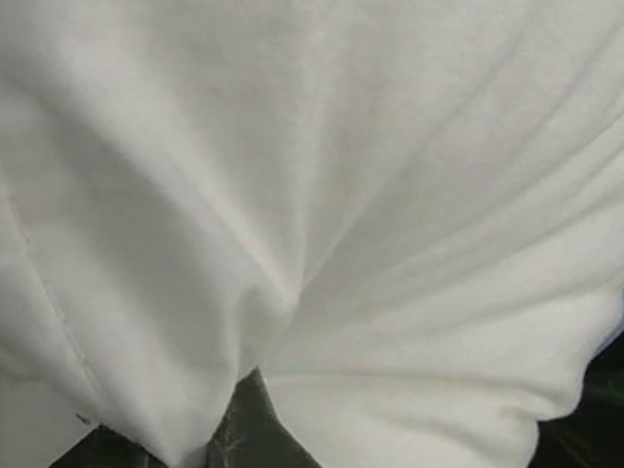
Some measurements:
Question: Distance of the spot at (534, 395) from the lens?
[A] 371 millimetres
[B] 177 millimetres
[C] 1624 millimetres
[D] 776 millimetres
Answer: [B] 177 millimetres

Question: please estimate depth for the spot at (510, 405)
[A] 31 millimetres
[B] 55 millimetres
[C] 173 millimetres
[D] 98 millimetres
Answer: [C] 173 millimetres

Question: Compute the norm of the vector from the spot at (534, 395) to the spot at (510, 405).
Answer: 7 millimetres.

